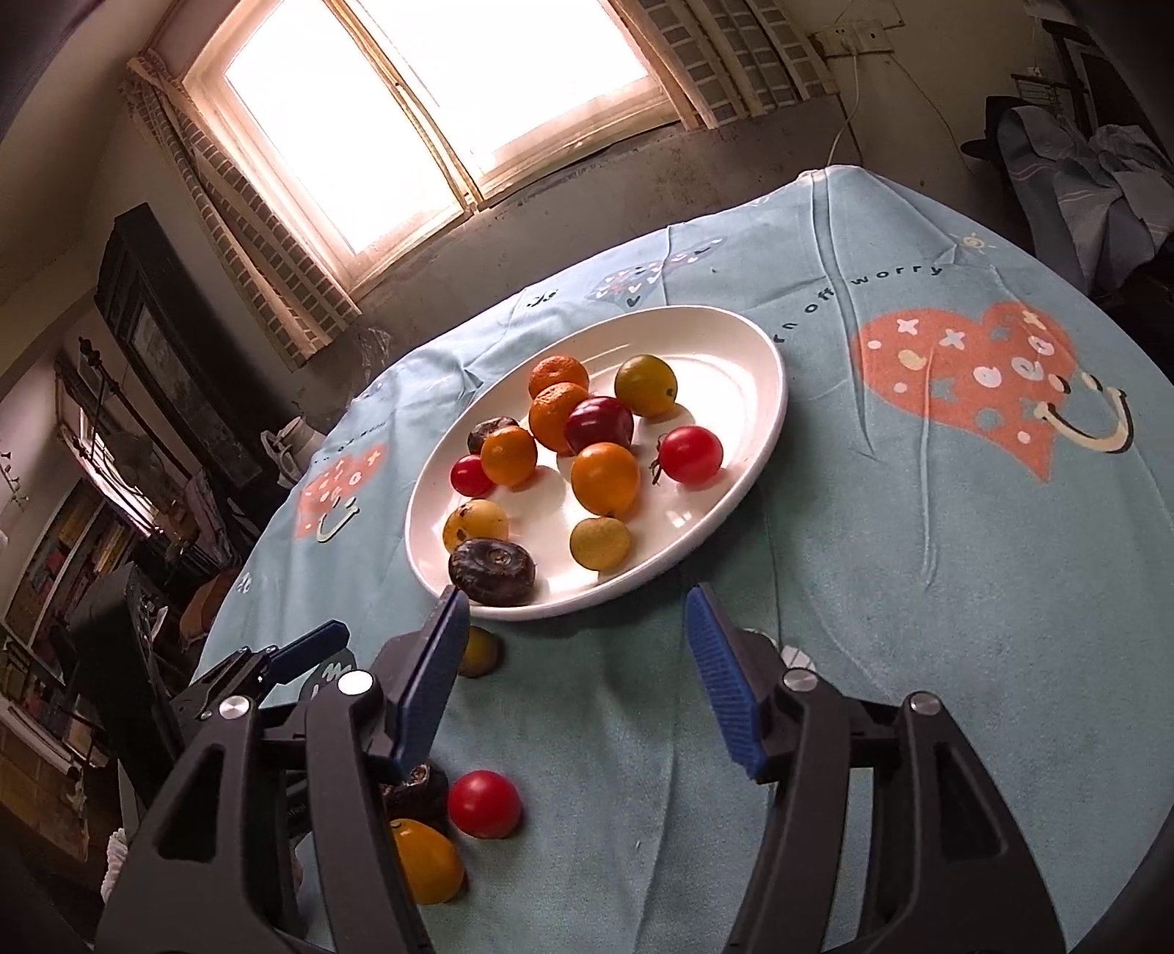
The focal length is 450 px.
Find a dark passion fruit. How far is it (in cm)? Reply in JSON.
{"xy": [495, 571], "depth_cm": 20.9}
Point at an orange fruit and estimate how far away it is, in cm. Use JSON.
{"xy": [605, 472], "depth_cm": 22.2}
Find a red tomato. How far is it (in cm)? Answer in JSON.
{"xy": [483, 800], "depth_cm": 14.1}
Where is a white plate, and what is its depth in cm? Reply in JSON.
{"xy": [731, 379], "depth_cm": 25.7}
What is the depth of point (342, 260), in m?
1.154
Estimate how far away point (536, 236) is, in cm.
99.7
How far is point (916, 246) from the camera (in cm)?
24.2
